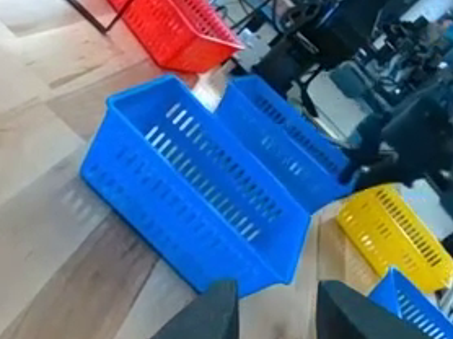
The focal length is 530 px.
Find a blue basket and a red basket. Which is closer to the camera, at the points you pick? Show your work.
Blue basket: pixel (175, 173), depth ≈ 31.1 cm
Red basket: pixel (178, 28), depth ≈ 53.8 cm
Compare the depths: 31.1 < 53.8
Closer to the camera: blue basket
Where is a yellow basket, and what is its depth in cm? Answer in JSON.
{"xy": [395, 242], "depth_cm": 62.7}
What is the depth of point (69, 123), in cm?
36.9
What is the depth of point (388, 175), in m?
0.490
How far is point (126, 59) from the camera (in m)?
0.505
